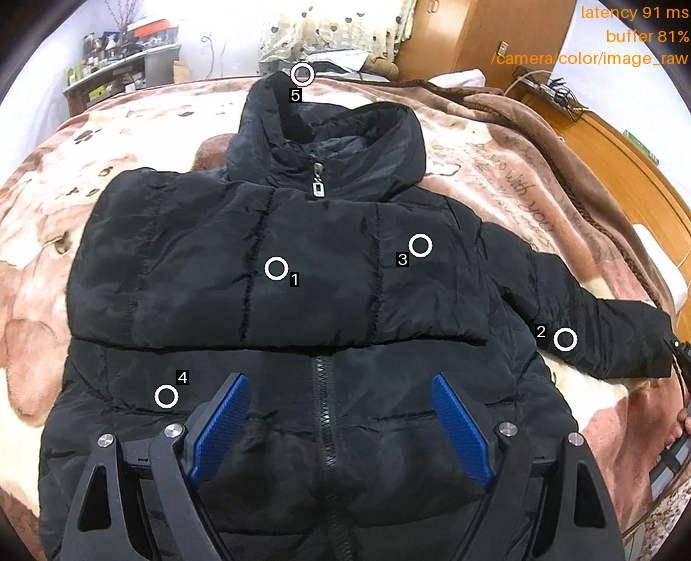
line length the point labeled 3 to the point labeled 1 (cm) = 12.7
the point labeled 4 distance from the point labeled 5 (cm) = 162.7
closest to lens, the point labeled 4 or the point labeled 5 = point labeled 4
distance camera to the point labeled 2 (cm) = 23.5
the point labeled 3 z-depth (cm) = 22.7
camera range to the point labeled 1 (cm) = 18.3
